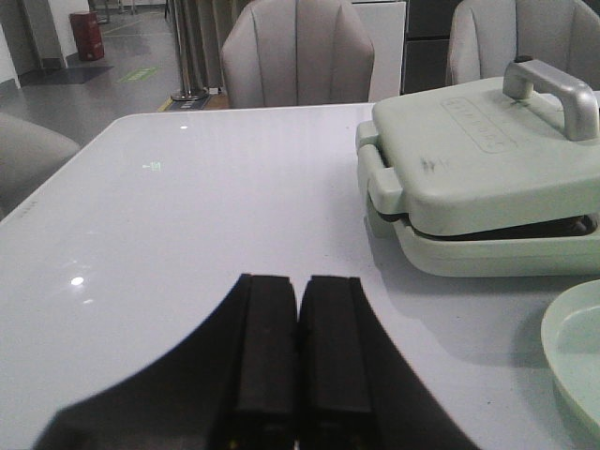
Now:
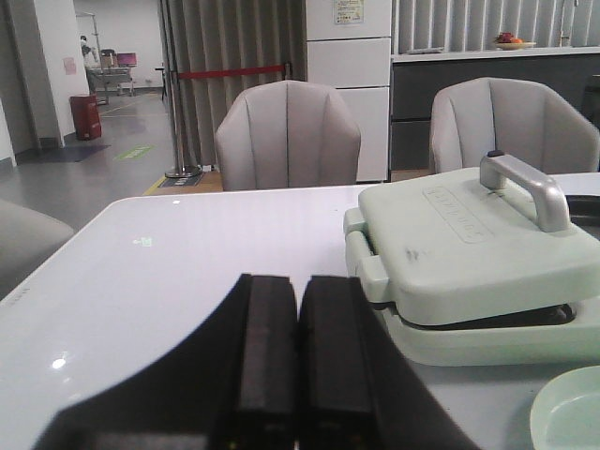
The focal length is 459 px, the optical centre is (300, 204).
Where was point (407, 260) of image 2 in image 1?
[423, 170]
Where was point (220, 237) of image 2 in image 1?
[228, 154]
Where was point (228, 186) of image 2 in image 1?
[235, 104]
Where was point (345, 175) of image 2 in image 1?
[357, 94]
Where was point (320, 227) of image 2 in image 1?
[330, 144]
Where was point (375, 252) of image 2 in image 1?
[389, 164]
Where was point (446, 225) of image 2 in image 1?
[466, 135]
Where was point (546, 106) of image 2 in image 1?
[574, 19]
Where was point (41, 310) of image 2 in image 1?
[51, 223]
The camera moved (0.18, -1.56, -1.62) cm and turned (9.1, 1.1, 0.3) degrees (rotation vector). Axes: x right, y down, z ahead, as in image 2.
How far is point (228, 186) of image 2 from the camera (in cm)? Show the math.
Same point in image 1: (235, 104)
Lens distortion: small
With the camera's turn undone = (235, 104) rotated by (-9.1, -1.1, -0.3) degrees = (227, 179)
Parallax in y = 179 - 186 = -7 px, too small to triangulate
Depth by eye ≈ 157.9 cm
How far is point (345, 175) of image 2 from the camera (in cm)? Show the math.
Same point in image 1: (357, 94)
Lens distortion: small
With the camera's turn undone = (357, 94) rotated by (-9.1, -1.1, -0.3) degrees = (346, 169)
Parallax in y = 169 - 175 = -6 px, too small to triangulate
Depth by eye ≈ 155.3 cm
